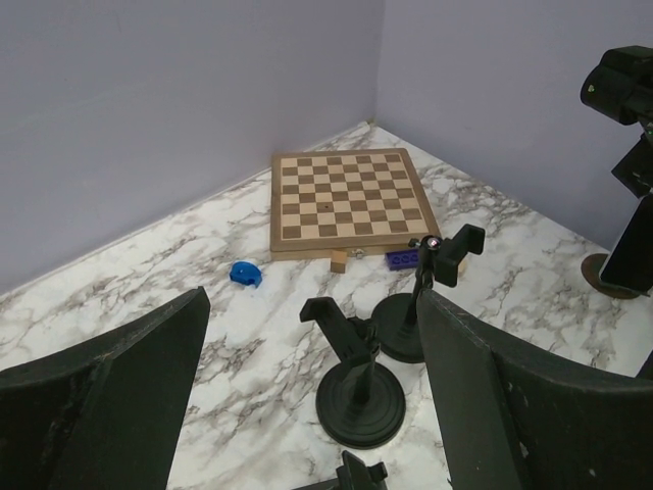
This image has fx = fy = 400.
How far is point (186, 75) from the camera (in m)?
0.632
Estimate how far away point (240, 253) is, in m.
0.680
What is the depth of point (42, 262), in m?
0.637
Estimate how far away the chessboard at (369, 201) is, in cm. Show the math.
Real span ≈ 28.9 cm
Opposite edges: (271, 207), (427, 198)
Apparent span = sqrt((427 - 271)^2 + (207 - 198)^2) = 156 px
Distance from the camera = focal length * real span / apparent span = 400 * 28.9 / 156 = 74.1 cm
